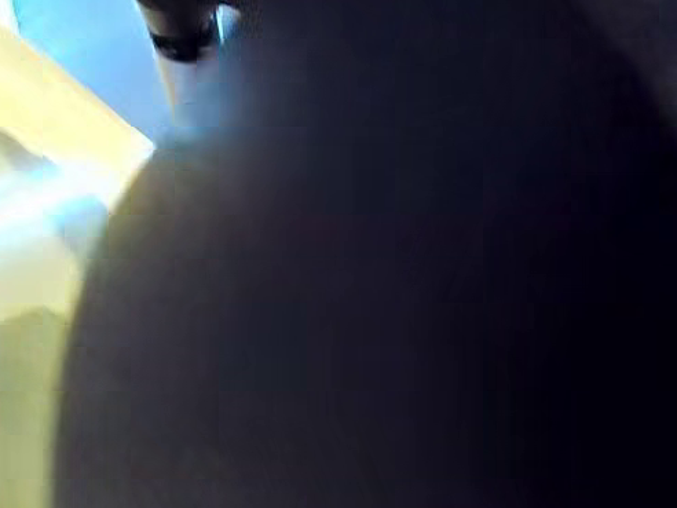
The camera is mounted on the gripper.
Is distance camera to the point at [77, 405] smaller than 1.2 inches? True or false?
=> False.
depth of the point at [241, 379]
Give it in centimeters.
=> 4.8
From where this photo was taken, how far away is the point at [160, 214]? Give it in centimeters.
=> 6.4
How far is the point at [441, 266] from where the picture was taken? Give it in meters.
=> 0.045
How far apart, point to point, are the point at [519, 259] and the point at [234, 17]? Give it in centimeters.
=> 5.1
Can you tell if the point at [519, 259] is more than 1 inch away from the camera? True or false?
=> True.
